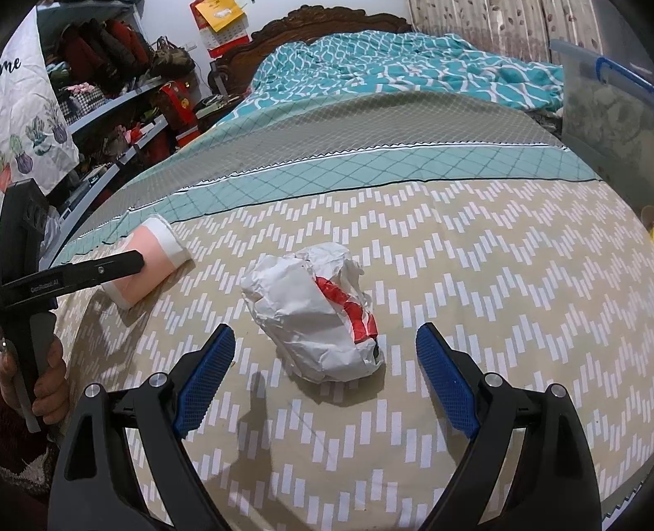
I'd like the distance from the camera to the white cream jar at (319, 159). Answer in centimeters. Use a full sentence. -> This image doesn't seem to have a white cream jar in it.
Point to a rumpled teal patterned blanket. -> (388, 78)
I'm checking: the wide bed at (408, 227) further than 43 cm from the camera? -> No.
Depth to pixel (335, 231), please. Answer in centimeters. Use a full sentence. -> Pixel (335, 231) has a depth from the camera of 19.1 cm.
